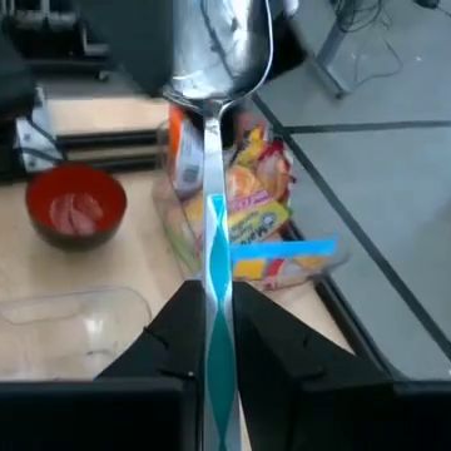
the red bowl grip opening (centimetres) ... 11
